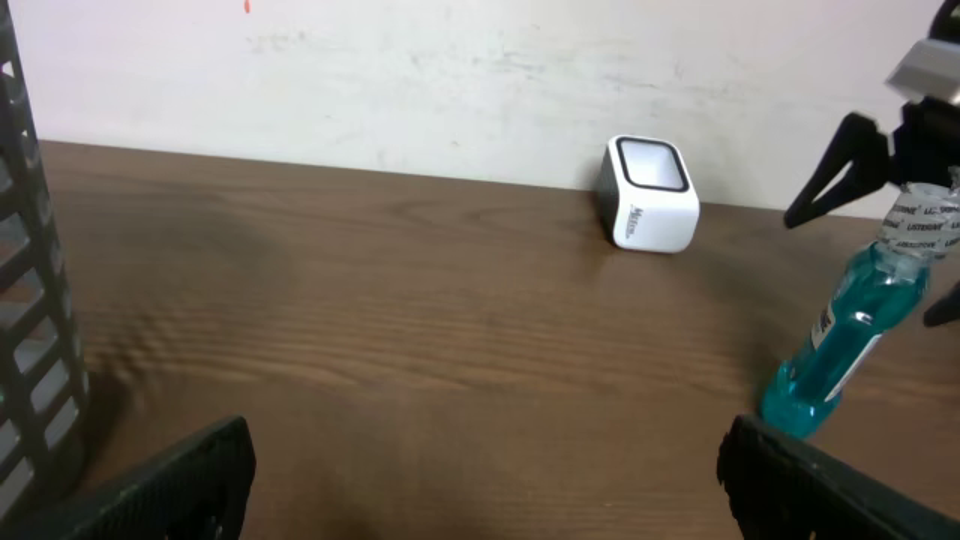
How far back from the lens is the Listerine mouthwash bottle? Give it in metres.
=> 0.26
What lateral offset separates the Listerine mouthwash bottle from the gripper's fingertips? Give it in metres.
=> right by 0.22
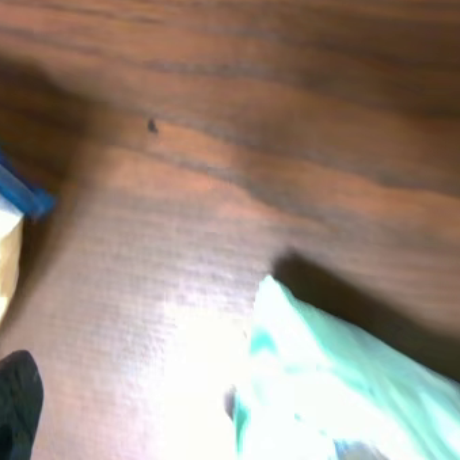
How far back from the lens is the pale green packet? Give it in metres.
=> 0.15
What lateral offset separates the pale green packet from the gripper's fingertips? Give it in metres.
=> right by 0.03
